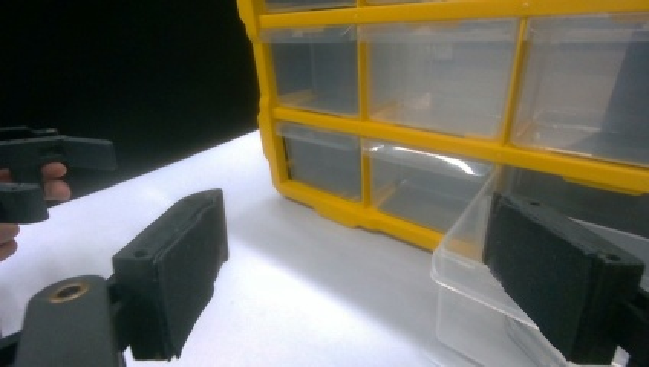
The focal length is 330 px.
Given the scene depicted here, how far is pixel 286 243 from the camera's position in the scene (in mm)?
352

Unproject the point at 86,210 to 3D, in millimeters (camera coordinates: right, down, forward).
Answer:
(-319, 36, 444)

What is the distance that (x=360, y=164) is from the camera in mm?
336

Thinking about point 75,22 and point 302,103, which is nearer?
point 302,103

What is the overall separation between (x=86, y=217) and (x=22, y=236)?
6.7 cm

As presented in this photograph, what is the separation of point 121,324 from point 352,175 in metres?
0.299

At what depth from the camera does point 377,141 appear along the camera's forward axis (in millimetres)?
304

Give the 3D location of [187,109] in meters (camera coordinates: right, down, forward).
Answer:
(-0.237, -0.129, 0.578)

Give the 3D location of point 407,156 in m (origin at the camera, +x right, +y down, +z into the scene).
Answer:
(0.071, -0.023, 0.284)

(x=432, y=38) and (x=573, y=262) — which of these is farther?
(x=432, y=38)

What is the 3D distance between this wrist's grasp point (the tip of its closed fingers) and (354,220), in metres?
0.247

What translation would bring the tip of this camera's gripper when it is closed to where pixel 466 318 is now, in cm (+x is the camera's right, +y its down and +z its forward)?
(7.0, 6.9, 7.1)

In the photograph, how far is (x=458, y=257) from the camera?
16.5 centimetres

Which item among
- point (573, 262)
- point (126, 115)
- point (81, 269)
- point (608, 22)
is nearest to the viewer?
point (573, 262)

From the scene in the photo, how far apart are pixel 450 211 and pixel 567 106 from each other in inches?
4.75

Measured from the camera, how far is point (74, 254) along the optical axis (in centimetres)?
36.1

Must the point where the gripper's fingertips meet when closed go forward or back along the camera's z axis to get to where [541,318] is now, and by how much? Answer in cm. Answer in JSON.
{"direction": "back", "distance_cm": 3.7}

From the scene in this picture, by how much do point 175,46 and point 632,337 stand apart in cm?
61.4

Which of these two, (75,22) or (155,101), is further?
(155,101)

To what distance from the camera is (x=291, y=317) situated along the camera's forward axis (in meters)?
0.267

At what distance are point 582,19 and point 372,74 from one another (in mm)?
147

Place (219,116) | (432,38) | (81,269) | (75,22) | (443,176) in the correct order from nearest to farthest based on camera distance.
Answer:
(432,38), (443,176), (81,269), (75,22), (219,116)

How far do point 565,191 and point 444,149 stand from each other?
85 millimetres

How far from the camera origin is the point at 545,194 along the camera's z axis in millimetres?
234

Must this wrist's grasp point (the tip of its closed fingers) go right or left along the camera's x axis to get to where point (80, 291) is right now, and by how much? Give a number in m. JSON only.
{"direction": "left", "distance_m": 0.053}

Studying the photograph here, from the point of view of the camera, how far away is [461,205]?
284mm

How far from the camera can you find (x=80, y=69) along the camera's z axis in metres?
0.457
